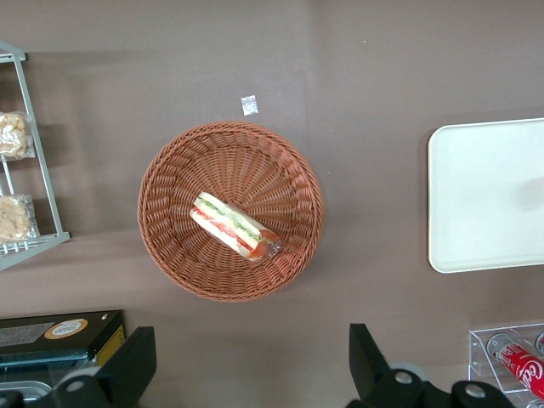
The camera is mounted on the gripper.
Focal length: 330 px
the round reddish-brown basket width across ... 11.6 inches
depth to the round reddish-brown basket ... 21.7 inches
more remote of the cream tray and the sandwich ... the cream tray
